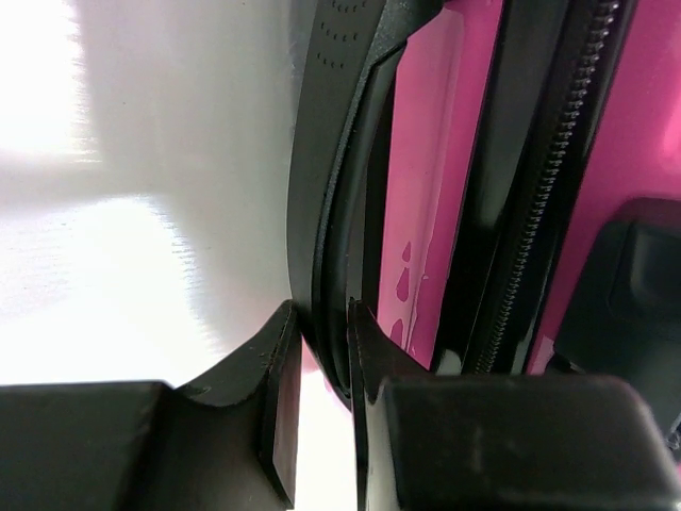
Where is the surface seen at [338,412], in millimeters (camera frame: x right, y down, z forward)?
(-4, 119, 316)

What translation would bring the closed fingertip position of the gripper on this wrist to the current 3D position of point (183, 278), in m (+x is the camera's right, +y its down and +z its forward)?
(-0.058, -0.010, 0.018)

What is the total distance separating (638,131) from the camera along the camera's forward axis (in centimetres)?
8.0

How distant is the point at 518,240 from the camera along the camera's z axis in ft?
0.319

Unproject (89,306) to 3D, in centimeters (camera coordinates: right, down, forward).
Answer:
(-9.0, 1.8, 14.6)

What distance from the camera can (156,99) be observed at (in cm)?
12.9

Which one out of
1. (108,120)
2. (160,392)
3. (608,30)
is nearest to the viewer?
(160,392)

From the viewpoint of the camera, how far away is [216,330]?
193 mm

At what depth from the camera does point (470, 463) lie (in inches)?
1.16

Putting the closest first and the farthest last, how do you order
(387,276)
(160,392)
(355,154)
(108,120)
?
(160,392), (355,154), (108,120), (387,276)

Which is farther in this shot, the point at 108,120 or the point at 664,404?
the point at 108,120

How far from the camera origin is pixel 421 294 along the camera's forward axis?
0.439 ft

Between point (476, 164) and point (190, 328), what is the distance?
0.452 ft

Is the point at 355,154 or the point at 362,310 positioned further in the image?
the point at 362,310

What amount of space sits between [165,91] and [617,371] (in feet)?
0.475

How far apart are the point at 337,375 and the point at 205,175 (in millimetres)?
86

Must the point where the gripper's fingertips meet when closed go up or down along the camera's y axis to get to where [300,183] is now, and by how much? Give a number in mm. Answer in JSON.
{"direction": "up", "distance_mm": 39}

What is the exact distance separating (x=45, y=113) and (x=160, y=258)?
60 mm

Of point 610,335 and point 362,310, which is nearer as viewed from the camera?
point 610,335

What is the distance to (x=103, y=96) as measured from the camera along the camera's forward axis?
0.392 feet

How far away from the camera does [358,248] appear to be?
0.143m

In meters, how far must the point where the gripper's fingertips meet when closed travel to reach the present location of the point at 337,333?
0.024

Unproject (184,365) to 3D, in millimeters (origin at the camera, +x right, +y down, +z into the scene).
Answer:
(-73, 50, 189)

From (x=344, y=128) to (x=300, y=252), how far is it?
0.132 ft

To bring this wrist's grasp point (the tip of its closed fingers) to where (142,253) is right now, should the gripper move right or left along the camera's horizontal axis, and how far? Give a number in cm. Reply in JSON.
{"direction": "left", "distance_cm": 6.7}

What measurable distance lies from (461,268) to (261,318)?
0.123 meters

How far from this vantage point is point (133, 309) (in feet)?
0.520
